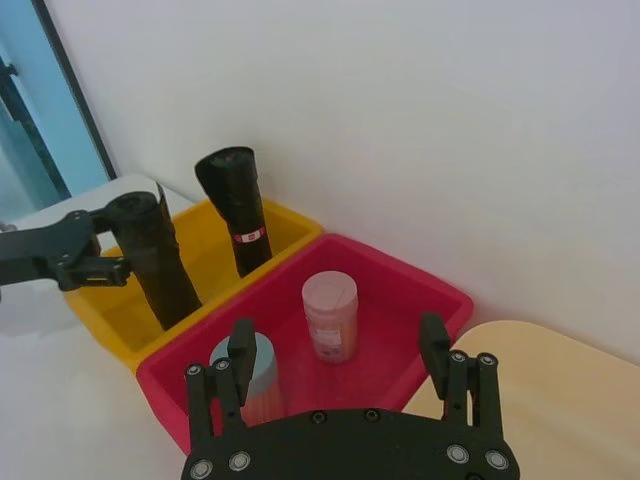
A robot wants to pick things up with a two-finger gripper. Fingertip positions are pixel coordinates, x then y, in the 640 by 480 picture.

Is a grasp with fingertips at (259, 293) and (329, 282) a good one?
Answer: No

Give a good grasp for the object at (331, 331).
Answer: [[294, 318], [369, 308]]

